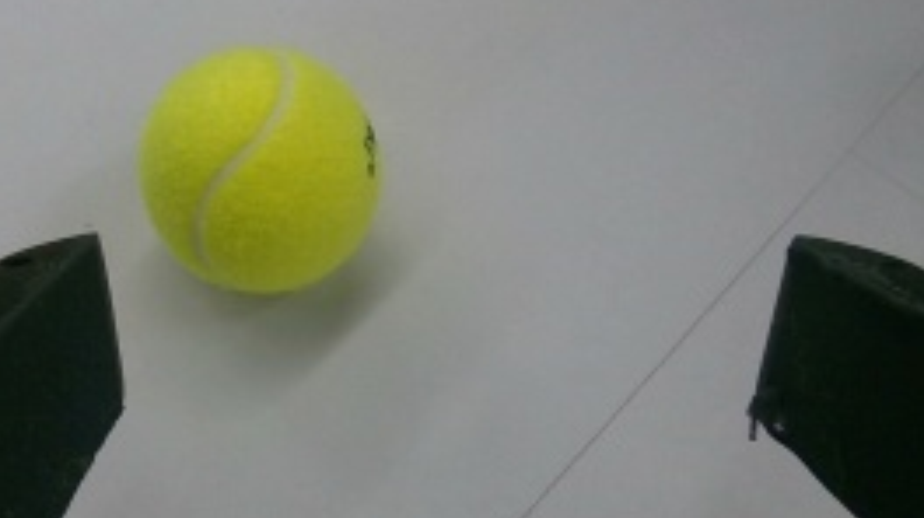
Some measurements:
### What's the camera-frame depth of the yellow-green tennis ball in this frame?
about 18.1 centimeters

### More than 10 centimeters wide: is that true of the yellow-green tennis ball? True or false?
false

